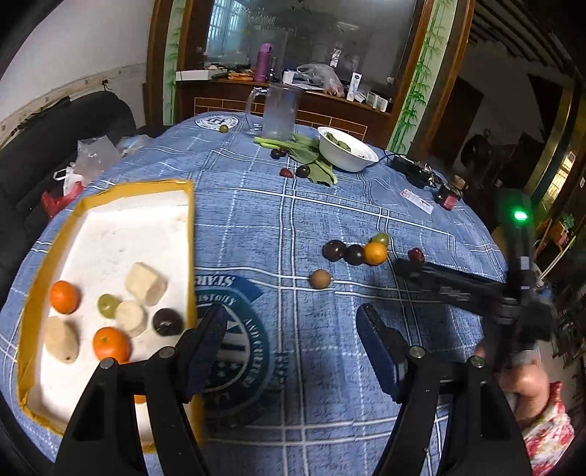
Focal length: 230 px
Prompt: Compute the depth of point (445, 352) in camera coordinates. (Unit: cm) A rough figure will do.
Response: Around 20 centimeters

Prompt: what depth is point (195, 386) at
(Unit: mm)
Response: Around 64 millimeters

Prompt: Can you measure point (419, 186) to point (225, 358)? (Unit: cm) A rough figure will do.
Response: Around 59 centimeters

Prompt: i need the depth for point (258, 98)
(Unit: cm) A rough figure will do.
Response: Around 97 centimeters

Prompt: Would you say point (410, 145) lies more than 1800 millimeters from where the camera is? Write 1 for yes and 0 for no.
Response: 0

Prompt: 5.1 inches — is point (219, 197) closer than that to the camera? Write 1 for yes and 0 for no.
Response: 0

